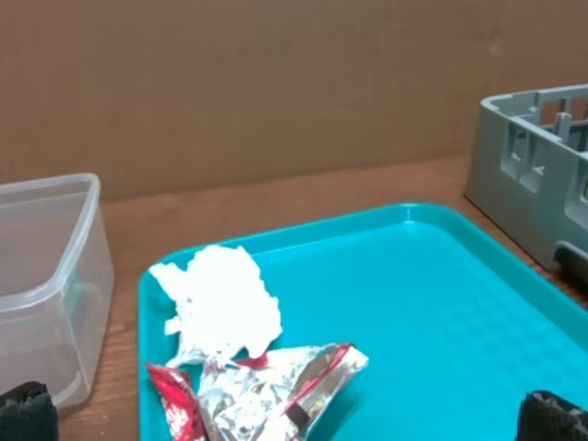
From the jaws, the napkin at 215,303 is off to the left as seen in the photo.
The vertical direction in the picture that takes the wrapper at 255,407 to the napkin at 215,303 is up.
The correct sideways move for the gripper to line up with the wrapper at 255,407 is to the left.
